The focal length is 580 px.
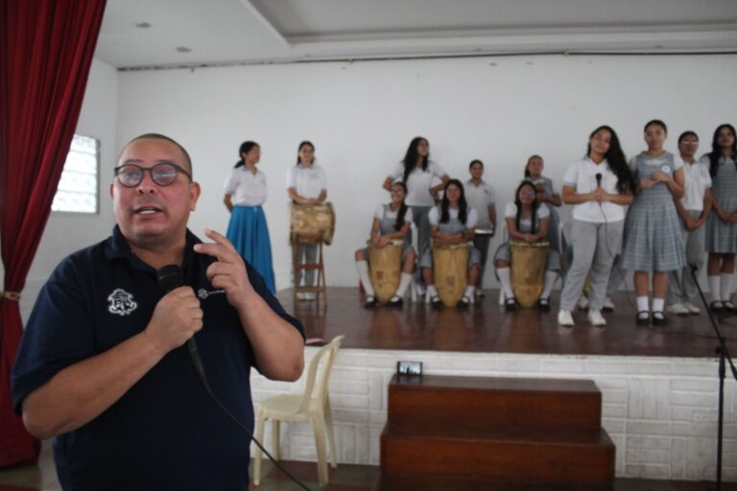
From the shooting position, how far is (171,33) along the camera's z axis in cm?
632

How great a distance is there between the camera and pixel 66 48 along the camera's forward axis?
2.82 metres

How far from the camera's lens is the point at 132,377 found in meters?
0.89

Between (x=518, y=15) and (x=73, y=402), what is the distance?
6158 millimetres

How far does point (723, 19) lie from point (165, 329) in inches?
279

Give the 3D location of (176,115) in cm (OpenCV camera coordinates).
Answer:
(-255, -173, 763)

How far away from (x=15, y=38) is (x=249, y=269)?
2.45 metres

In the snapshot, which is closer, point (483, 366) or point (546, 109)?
point (483, 366)

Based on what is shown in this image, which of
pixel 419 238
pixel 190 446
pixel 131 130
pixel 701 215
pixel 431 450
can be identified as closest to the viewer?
pixel 190 446

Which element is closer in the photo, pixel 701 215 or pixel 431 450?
pixel 431 450

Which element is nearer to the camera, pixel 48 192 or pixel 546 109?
pixel 48 192

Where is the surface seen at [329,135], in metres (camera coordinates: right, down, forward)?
(-0.50, -1.41, 7.38)

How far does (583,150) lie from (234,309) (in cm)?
667

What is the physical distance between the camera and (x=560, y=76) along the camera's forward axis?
6.93 m

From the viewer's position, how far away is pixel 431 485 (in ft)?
8.66

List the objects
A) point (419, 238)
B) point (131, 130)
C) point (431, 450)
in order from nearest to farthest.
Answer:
point (431, 450)
point (419, 238)
point (131, 130)

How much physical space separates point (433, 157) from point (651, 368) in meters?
4.54

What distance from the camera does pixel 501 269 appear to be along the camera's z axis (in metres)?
5.28

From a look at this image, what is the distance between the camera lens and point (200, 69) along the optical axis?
7.54m

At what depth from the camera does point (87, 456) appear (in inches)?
37.9

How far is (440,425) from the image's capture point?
9.48ft

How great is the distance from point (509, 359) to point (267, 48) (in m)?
5.15

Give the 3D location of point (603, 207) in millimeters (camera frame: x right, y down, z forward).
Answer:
(1622, -262, 3977)
